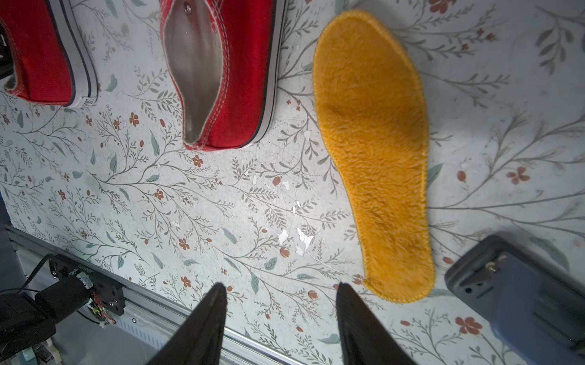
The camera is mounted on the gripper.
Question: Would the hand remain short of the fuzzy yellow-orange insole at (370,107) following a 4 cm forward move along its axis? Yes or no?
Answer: Yes

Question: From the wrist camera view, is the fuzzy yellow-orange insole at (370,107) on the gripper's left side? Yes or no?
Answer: No

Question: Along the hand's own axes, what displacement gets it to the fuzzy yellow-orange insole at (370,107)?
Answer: Move 6.8 cm right, 6.3 cm up and 10.9 cm forward.

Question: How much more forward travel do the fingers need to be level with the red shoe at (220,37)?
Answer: I'd say 10.1 cm.

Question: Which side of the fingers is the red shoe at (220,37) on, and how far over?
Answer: Approximately 4.4 cm left.

